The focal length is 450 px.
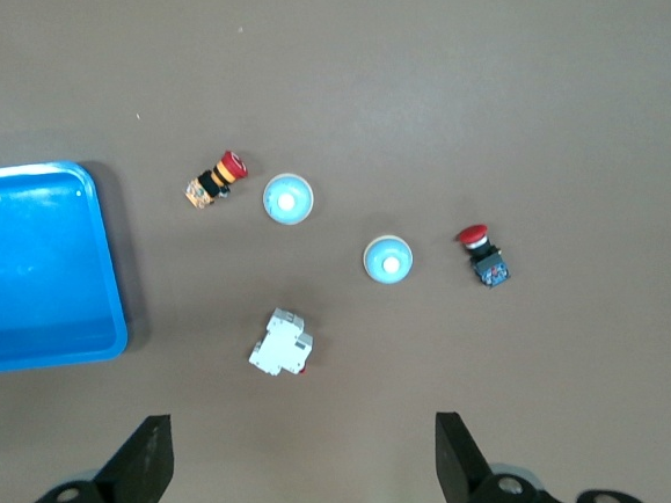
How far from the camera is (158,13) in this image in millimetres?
542

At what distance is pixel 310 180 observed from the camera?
58.3 centimetres

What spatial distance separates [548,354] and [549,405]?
0.081 metres

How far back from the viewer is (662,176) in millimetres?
583

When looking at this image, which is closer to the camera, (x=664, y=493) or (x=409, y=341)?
(x=409, y=341)

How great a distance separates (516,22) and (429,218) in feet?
0.845

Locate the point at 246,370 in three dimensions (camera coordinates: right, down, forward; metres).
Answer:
(-0.127, 0.169, 0.635)

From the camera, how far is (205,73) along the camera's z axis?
55.6 cm

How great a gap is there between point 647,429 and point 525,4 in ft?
2.027

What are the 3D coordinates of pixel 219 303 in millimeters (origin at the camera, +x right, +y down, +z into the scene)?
(-160, 71, 615)

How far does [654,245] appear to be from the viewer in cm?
60.0

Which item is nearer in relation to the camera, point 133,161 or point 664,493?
point 133,161

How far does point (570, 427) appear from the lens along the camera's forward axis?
654 millimetres

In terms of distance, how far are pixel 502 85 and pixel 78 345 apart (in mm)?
656

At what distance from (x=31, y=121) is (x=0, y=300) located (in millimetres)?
250

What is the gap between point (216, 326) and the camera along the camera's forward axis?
621 mm

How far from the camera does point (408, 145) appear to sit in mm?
574

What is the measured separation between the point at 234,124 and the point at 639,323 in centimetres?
61.4

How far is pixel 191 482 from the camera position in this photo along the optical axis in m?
0.671

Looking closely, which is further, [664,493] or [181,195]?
[664,493]

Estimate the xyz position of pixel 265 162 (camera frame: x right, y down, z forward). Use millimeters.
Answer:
(-90, -114, 578)
